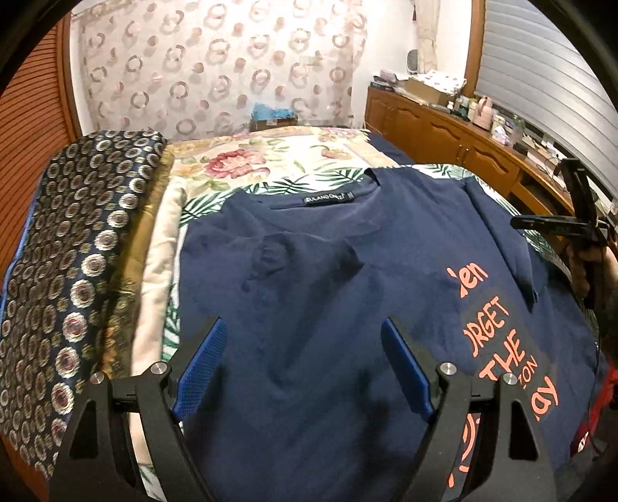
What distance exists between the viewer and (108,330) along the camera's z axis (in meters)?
0.097

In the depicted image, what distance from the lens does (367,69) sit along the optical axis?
1.471 m

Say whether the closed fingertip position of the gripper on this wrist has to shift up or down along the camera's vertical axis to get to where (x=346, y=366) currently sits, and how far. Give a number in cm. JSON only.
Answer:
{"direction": "down", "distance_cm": 2.9}

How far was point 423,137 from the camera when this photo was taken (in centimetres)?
129.5

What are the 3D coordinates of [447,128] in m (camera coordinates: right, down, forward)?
(0.875, -0.803, 1.097)

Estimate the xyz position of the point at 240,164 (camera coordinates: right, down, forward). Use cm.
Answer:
(-24.3, -37.2, 85.3)

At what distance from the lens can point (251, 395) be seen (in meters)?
0.120

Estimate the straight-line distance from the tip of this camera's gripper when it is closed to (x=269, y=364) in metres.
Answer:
0.034

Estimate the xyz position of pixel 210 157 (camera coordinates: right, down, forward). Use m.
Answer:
(-0.396, -0.441, 0.903)

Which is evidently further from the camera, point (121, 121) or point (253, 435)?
point (121, 121)

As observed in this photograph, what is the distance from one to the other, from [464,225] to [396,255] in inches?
4.97

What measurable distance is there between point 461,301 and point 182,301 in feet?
0.735

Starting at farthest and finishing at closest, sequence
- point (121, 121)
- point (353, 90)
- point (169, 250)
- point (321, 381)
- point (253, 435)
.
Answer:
1. point (353, 90)
2. point (121, 121)
3. point (169, 250)
4. point (321, 381)
5. point (253, 435)

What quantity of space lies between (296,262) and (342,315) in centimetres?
4.8

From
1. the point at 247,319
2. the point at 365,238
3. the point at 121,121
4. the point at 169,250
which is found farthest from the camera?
the point at 121,121

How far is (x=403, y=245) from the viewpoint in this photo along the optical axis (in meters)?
0.207

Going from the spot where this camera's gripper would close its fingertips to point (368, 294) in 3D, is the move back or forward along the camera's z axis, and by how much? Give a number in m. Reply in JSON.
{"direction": "forward", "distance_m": 0.039}

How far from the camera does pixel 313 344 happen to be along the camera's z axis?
0.143m

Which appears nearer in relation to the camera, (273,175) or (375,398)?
(375,398)

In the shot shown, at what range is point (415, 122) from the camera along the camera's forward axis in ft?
4.339

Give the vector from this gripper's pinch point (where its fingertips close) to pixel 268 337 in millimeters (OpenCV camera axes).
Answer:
(-22, 14, 14)

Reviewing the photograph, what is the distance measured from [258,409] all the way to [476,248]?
0.847ft

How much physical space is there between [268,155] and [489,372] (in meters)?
0.982

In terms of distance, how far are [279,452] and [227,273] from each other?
0.422 ft

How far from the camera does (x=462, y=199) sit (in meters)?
0.274

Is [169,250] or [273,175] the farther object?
[273,175]

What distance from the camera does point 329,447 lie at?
100 millimetres
